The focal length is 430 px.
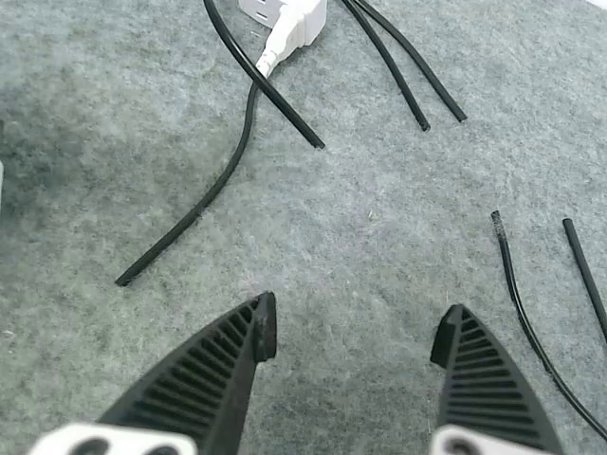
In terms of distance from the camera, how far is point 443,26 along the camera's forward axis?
0.272 meters

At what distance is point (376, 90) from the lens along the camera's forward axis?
0.233 meters

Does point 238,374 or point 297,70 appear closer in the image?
point 238,374

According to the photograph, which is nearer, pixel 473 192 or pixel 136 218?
pixel 136 218

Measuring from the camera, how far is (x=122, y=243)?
0.167m

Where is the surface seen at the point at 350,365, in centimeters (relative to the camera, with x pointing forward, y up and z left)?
(16.8, -5.4, -1.5)

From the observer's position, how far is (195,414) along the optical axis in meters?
0.081

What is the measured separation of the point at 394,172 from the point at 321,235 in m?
0.053

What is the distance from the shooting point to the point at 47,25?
0.660 feet

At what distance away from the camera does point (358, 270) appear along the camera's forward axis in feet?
0.609

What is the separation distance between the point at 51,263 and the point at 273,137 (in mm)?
106

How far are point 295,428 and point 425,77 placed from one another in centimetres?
19.8

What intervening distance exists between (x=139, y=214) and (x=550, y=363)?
186mm

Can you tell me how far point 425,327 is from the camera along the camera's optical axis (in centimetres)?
18.2

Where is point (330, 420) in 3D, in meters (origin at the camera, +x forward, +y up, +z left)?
(0.158, -0.071, -0.007)

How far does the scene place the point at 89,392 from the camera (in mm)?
144

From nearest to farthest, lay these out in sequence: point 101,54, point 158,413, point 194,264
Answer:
point 158,413 → point 194,264 → point 101,54

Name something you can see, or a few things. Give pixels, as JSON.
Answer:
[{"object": "black cord", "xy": [181, 228]}]
